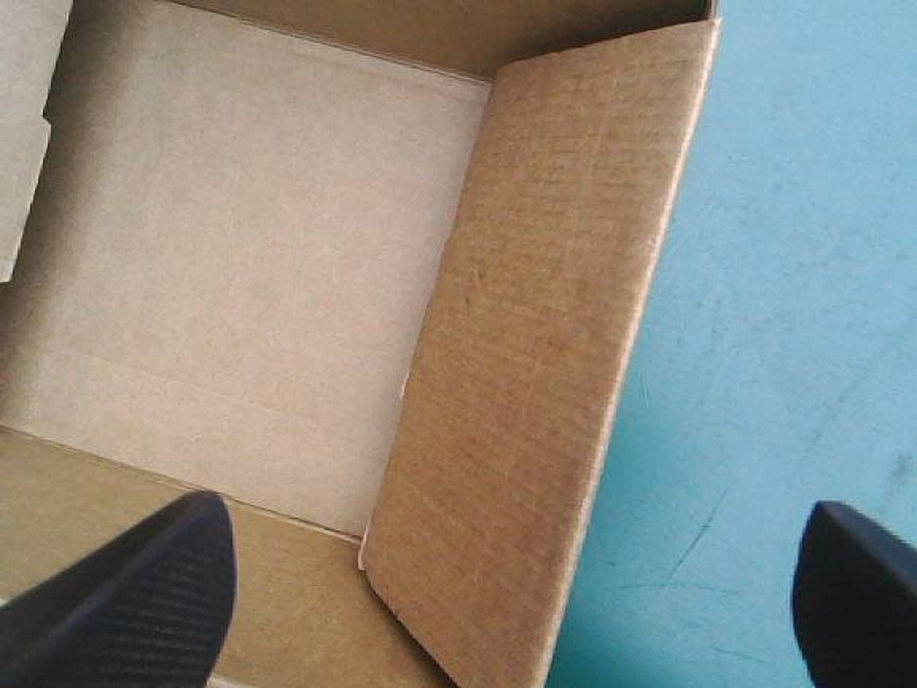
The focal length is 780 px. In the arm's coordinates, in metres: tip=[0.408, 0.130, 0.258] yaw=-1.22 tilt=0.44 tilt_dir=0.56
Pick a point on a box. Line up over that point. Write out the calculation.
Box: at (338, 254)
Where the gripper would land: (538, 497)
Gap right in the image ≈ -0.083 m
Gap up in the image ≈ 0.077 m
Image right, in the arm's axes = (cos(yaw), sin(yaw)) = (cos(-1.22), sin(-1.22)) = (0.344, -0.939)
Image up, in the arm's axes = (-sin(yaw), cos(yaw)) = (0.939, 0.344)
Move = gap right × image right + gap up × image up = -0.083 × (0.344, -0.939) + 0.077 × (0.939, 0.344) = (0.044, 0.104) m
New position = tip + move = (0.408, 0.130) + (0.044, 0.104) = (0.452, 0.234) m
Length of the move = √(0.044² + 0.104²) = 0.113 m
Lined up to begin with (within 0.02 m)? 0.113 ≥ 0.02, so no
